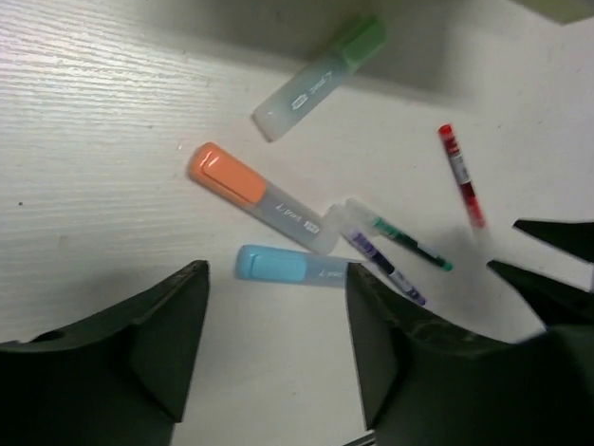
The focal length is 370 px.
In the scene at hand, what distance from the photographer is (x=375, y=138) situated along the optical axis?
0.295m

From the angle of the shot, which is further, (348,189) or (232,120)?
(348,189)

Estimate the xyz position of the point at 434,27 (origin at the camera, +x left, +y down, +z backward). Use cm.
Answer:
(-11.3, -16.2, -31.0)

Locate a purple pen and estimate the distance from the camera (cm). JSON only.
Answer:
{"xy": [386, 267], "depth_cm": 31.3}

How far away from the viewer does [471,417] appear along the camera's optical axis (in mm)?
51

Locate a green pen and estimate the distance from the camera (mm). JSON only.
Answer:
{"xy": [410, 242], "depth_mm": 323}

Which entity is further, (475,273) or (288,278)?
(475,273)

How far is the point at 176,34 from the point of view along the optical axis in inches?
8.24

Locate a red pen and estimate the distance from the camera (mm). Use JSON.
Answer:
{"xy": [460, 176], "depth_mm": 350}

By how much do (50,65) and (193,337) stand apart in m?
0.157

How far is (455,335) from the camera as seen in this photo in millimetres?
76

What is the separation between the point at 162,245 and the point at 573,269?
1.776 feet

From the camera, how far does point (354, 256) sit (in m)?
0.300

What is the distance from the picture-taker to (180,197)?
22.4 centimetres

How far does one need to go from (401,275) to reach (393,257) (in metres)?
0.017

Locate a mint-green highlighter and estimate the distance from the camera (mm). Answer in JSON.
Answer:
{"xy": [320, 78], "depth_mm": 246}

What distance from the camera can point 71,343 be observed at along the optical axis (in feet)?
0.219

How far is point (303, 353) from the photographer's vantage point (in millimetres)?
289

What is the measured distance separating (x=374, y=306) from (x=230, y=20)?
202 millimetres

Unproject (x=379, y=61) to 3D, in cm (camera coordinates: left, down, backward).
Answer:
(-6.2, -12.3, -28.5)

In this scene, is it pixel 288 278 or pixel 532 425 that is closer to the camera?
pixel 532 425
